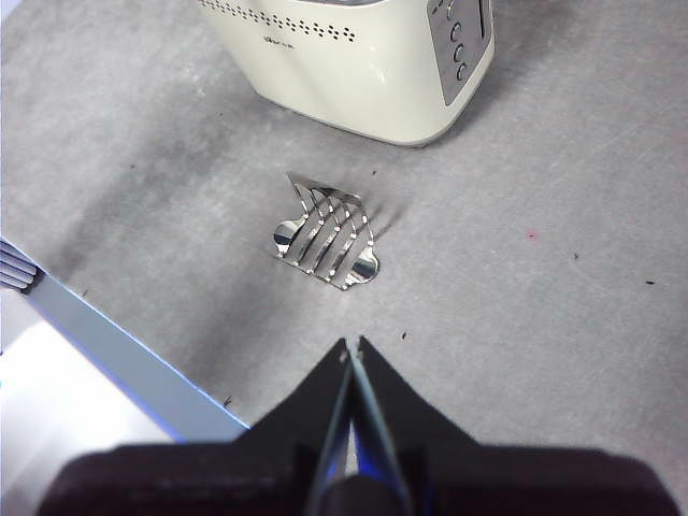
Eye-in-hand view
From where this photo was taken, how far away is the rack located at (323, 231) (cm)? ~45.7 cm.
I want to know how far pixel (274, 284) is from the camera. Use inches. ~17.8 in.
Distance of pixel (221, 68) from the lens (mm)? ~595 mm.
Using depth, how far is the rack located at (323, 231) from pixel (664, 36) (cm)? ~35.4 cm.
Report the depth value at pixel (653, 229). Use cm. ~37.0 cm.
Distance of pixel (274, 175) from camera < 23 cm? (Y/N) N.
